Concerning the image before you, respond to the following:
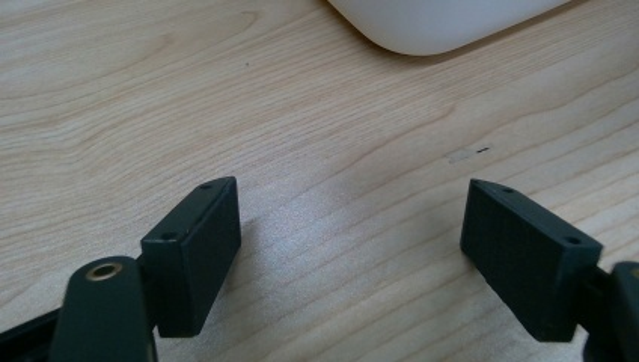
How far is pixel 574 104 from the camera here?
133mm

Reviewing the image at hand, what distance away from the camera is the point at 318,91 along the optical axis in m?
0.14

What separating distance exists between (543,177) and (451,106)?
0.04 metres

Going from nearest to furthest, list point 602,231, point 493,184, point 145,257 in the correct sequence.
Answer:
point 145,257 → point 493,184 → point 602,231

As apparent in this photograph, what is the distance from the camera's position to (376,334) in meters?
0.09

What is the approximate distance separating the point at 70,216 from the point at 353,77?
117mm

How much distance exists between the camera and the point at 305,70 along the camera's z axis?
14.2cm

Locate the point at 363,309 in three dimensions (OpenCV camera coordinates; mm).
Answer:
(13, 38, 96)

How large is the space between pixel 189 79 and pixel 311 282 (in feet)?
0.33

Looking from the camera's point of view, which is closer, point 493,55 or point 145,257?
point 145,257

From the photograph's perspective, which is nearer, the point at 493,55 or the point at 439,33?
the point at 439,33

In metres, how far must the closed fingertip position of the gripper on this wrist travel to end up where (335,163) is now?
0.02

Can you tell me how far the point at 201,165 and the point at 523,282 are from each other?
0.10 m

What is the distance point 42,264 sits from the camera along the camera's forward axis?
10.1 cm

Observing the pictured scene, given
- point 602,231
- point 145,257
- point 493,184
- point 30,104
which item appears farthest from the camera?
point 30,104

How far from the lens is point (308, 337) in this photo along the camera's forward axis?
92mm

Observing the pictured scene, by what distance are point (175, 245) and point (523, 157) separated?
120 millimetres

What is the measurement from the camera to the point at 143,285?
6.4 centimetres

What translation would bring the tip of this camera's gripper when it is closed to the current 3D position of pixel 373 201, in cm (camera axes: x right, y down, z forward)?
(0.9, -0.1, -0.1)

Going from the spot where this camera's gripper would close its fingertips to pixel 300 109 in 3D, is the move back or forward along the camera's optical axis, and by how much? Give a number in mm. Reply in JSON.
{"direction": "forward", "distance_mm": 18}

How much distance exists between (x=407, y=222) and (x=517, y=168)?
48 mm

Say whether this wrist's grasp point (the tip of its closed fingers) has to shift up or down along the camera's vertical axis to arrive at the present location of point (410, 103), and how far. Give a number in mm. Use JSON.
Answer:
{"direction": "up", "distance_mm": 39}

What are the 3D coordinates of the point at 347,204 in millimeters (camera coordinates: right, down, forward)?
(9, 8, 112)

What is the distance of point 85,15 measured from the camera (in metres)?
0.16

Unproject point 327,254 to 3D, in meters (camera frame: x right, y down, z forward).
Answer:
(0.003, 0.023, 0.103)

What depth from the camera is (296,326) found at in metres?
0.09

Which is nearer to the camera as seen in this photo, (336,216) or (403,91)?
(336,216)
